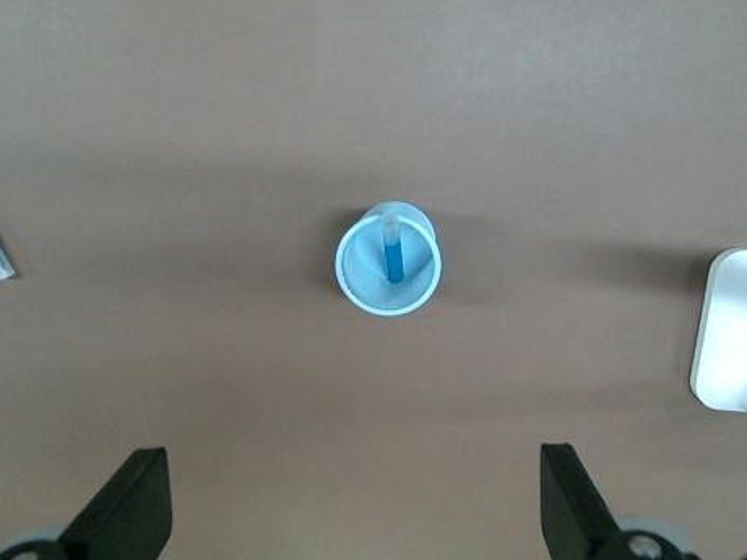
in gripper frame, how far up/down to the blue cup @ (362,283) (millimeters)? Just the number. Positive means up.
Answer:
-42
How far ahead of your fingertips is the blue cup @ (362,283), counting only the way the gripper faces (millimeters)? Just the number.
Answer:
420
